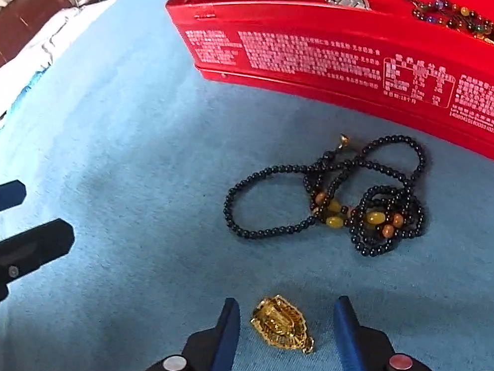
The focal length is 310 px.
need width of the gold pendant
Give it in mm. Tell me briefly.
19mm, roughly.
What's the real length of the gold pendant, longest dimension, in mm? Tell me briefly.
around 29mm
